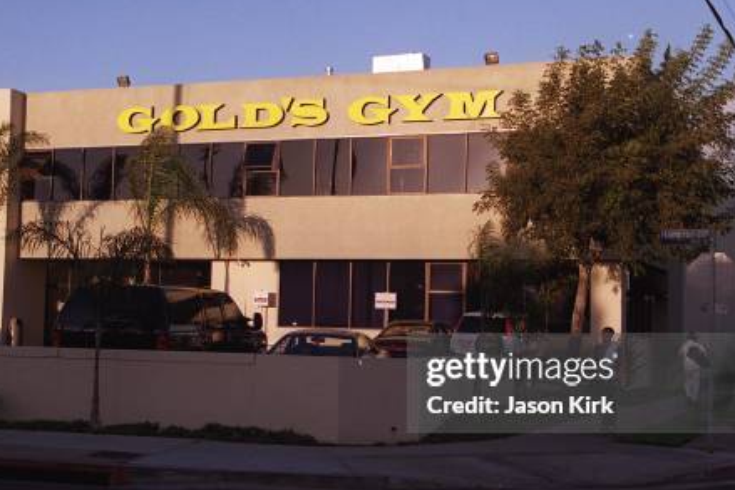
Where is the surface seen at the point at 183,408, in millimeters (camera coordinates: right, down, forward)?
(-2620, 2335, 14830)

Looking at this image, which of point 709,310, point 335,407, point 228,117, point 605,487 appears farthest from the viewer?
point 228,117

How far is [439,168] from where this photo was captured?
92.2 feet

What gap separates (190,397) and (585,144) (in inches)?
341

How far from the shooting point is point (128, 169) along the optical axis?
1131 inches

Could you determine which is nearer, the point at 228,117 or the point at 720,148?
the point at 720,148

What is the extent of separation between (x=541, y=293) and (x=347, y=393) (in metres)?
9.68

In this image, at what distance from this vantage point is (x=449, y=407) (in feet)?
52.9

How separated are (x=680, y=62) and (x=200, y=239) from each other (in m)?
15.2

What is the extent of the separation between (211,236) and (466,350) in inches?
479

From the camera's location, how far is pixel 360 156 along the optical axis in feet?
95.0

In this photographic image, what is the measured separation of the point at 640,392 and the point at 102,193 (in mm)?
17175

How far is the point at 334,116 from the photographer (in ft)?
96.1

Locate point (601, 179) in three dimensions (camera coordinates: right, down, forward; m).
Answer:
(4.20, -1.17, 19.16)

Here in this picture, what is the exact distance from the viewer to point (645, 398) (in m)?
20.3

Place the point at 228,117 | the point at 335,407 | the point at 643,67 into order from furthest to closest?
the point at 228,117 > the point at 643,67 > the point at 335,407

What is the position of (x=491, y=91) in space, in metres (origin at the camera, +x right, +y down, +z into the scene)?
(3.21, -4.00, 27.62)

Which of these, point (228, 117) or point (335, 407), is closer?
point (335, 407)

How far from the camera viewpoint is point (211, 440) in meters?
14.2

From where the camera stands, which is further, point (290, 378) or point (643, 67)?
point (643, 67)

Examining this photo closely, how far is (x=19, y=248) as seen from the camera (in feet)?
102

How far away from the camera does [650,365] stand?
2438 centimetres

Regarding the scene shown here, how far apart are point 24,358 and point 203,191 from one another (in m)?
13.8
